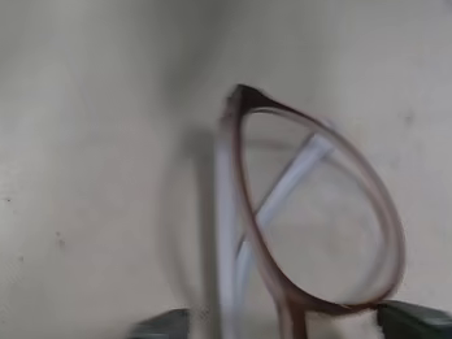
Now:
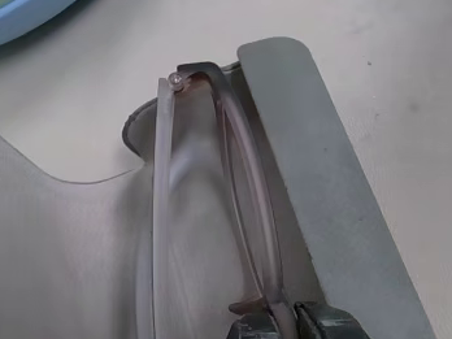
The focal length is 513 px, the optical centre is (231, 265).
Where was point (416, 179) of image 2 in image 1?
[88, 317]
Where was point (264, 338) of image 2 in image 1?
on the gripper
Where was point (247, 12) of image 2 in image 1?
out of view
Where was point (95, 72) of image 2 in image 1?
out of view
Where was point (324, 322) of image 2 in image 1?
on the gripper
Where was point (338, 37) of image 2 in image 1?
out of view
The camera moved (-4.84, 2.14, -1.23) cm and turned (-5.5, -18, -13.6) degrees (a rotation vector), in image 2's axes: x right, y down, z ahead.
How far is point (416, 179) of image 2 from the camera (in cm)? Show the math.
Match in image 1: (88, 317)
Lens distortion: small
With the camera's turn undone = (88, 317) rotated by (5.5, 18, 13.6) degrees = (249, 252)
Disparity in x = 249 - 416 = -167 px
Pixels from centre = 249 - 231 = 18 px
Depth = (focal length * move right - pixels from centre * move ahead) / disparity = (513 * (-4.84) - 18 * (-1.23)) / (-167) = (-2482.92 - (-22.14)) / (-167) = -2460.78 / (-167) = 14.7 cm
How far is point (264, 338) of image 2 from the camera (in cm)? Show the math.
Match in image 1: it moves with the camera, so can't triangulate
Depth: about 8.4 cm
